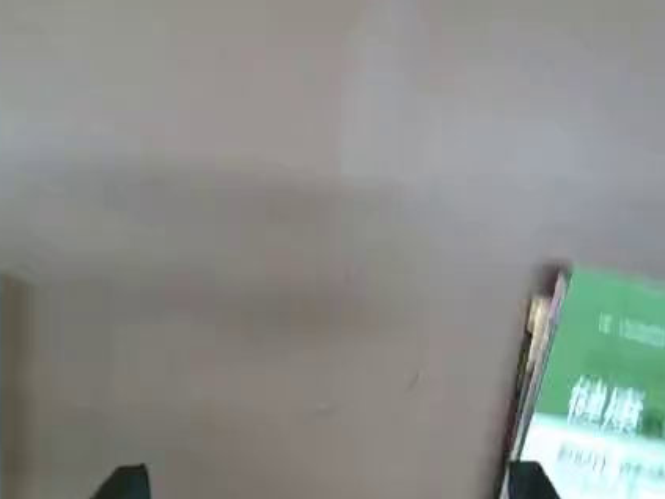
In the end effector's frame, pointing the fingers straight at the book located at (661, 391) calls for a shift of 21.5 centimeters right and 7.6 centimeters down.
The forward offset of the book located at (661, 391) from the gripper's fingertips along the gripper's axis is 26.8 centimeters.
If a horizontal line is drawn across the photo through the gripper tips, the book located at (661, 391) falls above it.
